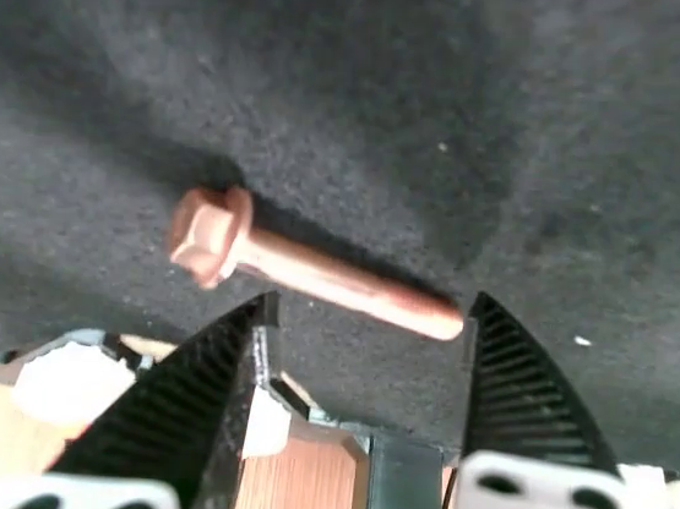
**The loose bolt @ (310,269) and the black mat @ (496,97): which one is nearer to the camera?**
The black mat.

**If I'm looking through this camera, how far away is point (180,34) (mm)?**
Around 88 mm.

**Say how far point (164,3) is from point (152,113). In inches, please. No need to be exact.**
Around 1 in.

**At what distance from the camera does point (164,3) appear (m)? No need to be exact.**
Around 0.08 m.

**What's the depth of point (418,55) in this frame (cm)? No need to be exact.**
Around 9 cm.

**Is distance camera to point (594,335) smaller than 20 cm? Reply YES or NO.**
YES.

